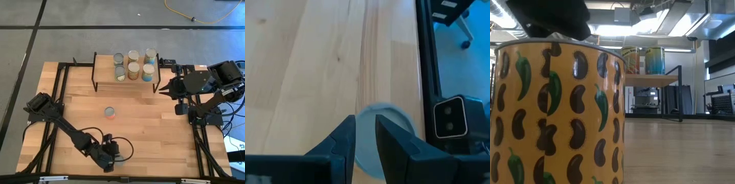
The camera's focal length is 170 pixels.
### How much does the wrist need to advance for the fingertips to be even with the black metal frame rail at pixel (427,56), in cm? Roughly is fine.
17cm

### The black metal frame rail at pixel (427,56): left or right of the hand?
Right

